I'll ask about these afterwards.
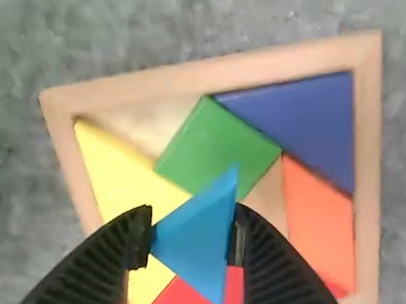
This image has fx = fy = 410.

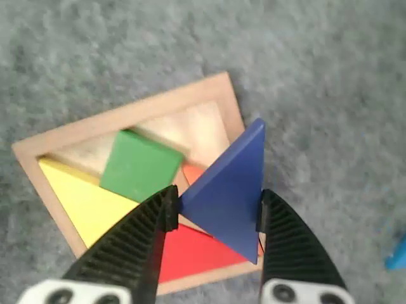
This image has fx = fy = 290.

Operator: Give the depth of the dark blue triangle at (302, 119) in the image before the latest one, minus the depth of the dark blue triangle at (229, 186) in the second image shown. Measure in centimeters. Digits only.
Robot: 2.9
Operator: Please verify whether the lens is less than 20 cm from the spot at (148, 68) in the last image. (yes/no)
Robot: yes
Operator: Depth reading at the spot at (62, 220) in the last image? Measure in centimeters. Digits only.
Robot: 16.7
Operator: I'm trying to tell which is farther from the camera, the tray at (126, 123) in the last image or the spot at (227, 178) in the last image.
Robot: tray at (126, 123) in the last image
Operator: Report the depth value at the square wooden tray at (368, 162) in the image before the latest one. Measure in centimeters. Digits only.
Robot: 15.7
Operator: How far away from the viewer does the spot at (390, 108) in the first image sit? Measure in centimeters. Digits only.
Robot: 15.6
